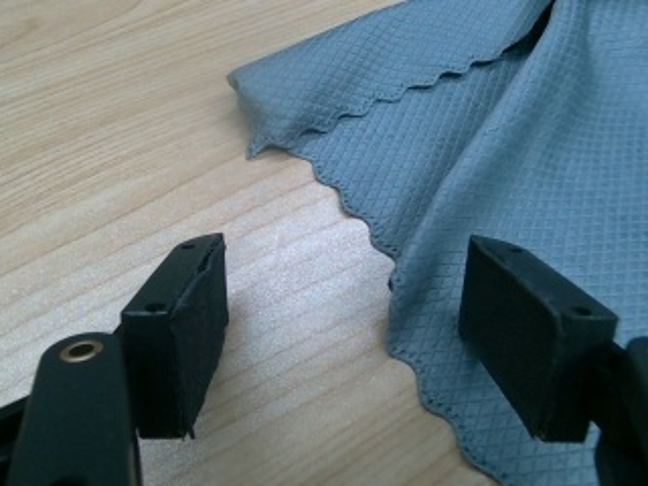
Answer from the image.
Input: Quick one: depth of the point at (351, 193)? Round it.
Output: It's roughly 12 centimetres from the lens.
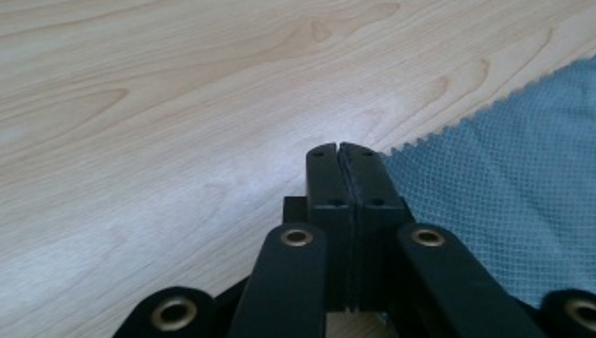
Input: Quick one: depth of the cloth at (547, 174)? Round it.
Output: It's roughly 19 centimetres from the lens.
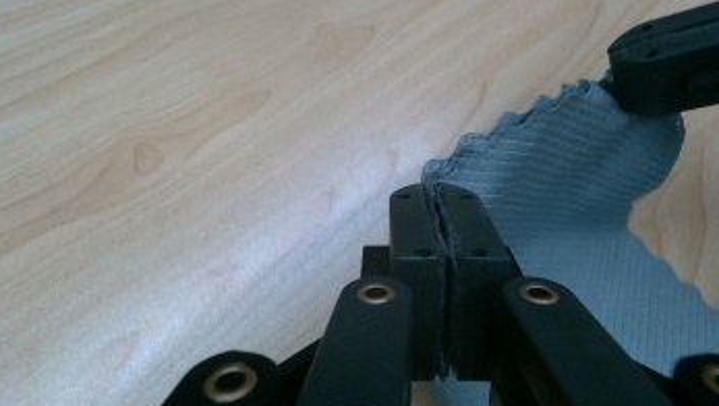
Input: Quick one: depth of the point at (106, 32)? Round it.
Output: It's roughly 21 centimetres from the lens.
